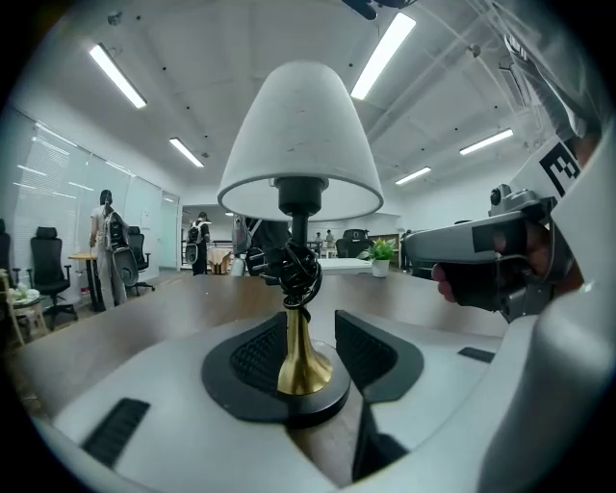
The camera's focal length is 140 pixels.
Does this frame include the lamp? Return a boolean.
True

